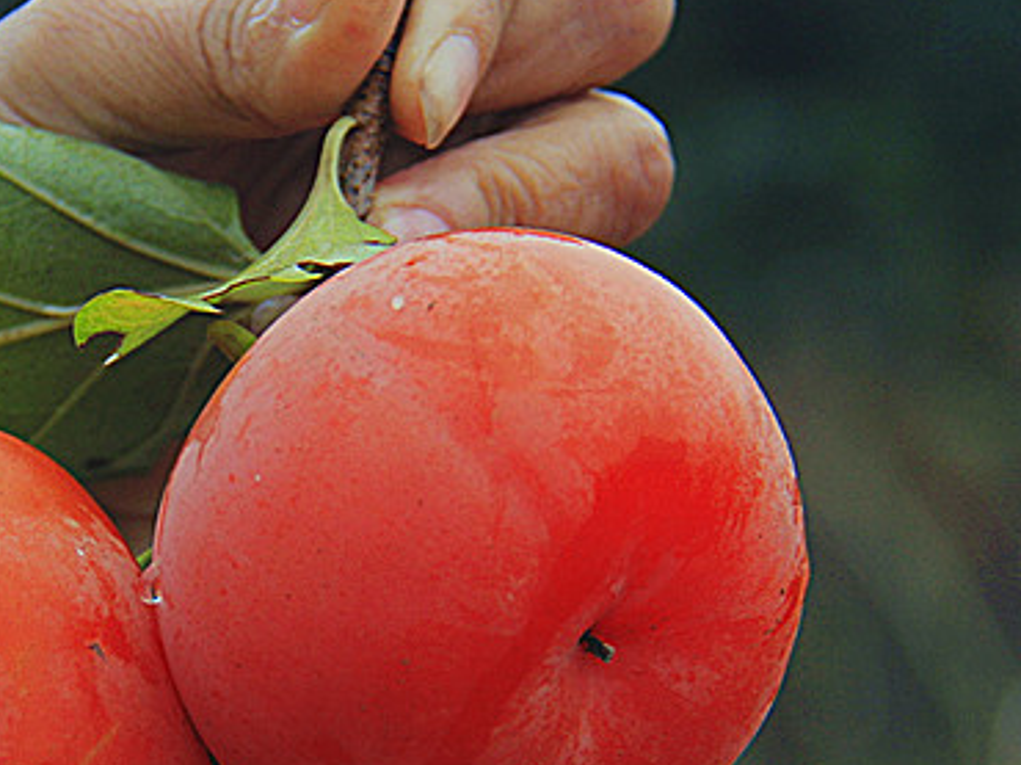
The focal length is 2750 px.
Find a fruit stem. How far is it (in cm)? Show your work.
Pixel: (368, 131)
Endpoints: (354, 211), (401, 20)
Span in the image = √((401 - 354)² + (211 - 20)²) = 197 px
True span ≈ 2.5 cm
Distance = focal length · true span / span in the image = 2750 · 2.5 / 197 = 34.9 cm
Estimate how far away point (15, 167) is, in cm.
33.9
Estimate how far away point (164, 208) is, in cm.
34.8
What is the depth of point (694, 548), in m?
0.267
